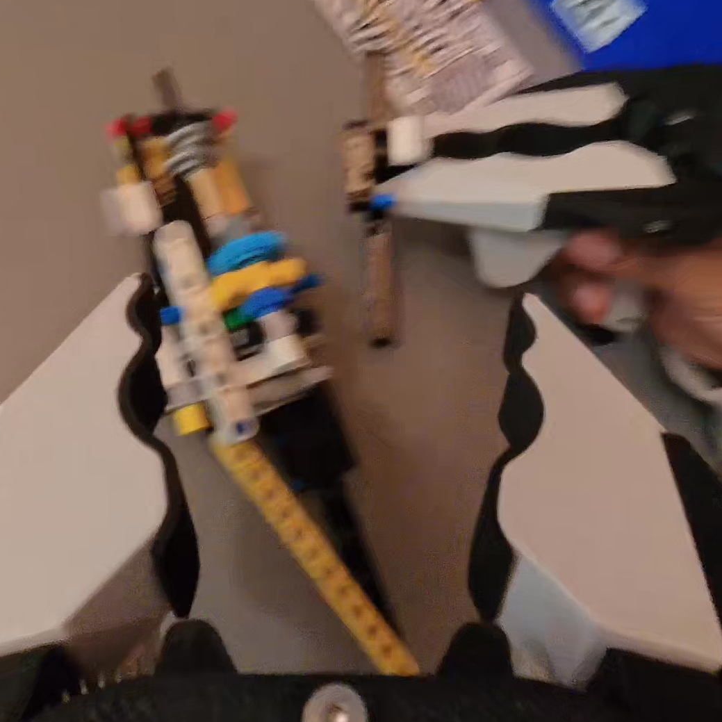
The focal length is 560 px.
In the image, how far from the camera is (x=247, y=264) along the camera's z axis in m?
0.165

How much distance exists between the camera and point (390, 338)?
238mm

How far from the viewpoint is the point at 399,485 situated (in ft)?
0.760

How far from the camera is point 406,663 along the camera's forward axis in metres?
0.188

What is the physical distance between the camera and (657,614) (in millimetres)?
65

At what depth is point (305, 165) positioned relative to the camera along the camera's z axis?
24.7 centimetres

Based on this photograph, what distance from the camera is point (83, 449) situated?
83mm

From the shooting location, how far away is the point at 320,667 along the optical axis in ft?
0.657

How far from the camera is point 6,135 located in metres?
0.192

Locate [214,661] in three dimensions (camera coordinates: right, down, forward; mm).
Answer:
(-15, 31, 59)
